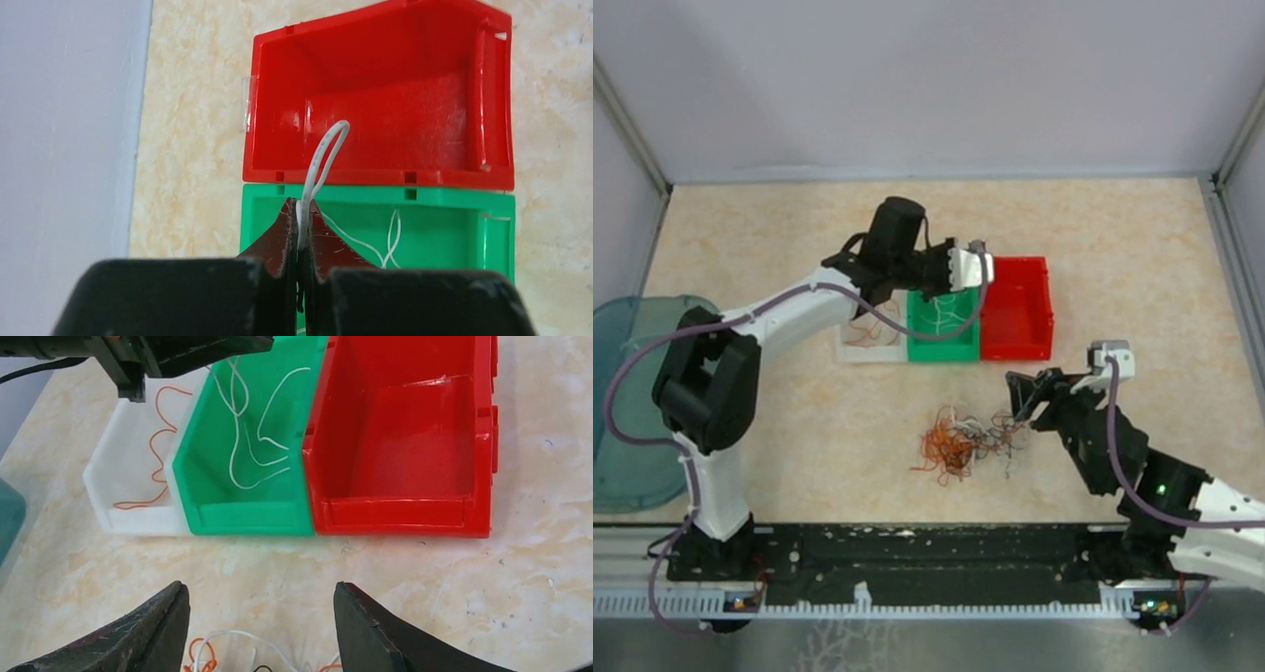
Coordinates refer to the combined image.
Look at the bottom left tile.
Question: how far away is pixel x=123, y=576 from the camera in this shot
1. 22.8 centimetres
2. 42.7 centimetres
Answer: 2. 42.7 centimetres

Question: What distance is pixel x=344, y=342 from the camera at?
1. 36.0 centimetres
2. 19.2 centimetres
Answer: 1. 36.0 centimetres

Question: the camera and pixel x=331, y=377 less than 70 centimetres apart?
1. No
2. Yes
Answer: 2. Yes

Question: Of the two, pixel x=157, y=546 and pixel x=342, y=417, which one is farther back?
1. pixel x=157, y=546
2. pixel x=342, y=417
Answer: 1. pixel x=157, y=546

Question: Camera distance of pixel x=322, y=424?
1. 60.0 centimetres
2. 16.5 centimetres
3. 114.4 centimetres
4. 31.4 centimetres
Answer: 4. 31.4 centimetres

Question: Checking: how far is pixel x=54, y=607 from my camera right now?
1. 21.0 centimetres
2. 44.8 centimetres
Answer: 2. 44.8 centimetres

